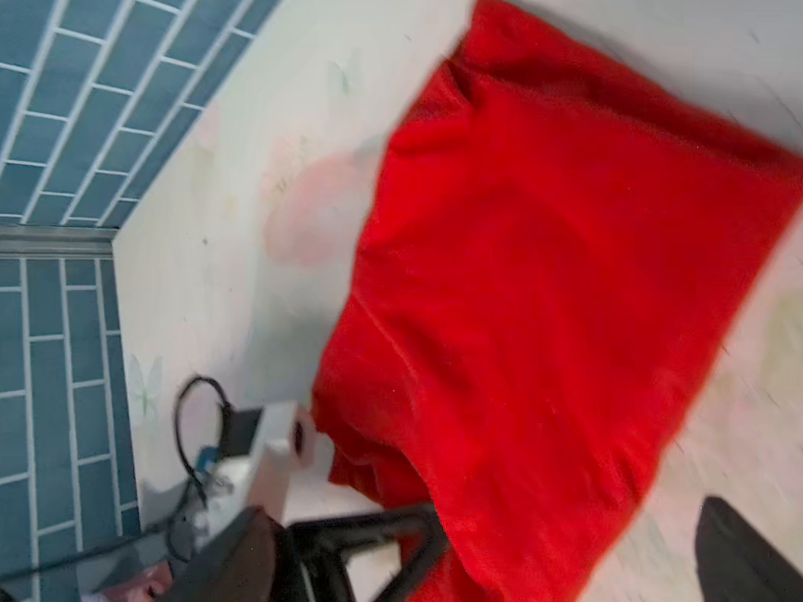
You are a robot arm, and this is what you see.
**how far in front of the tool tip is the red cloth at column 541, row 269, along the approach
Answer in cm. Tell me briefly.**
15.9cm ahead.

**Relative to the gripper, how far over to the left or right is the red cloth at column 541, row 269, in cm? Tell me briefly.**
3.4cm right, roughly.

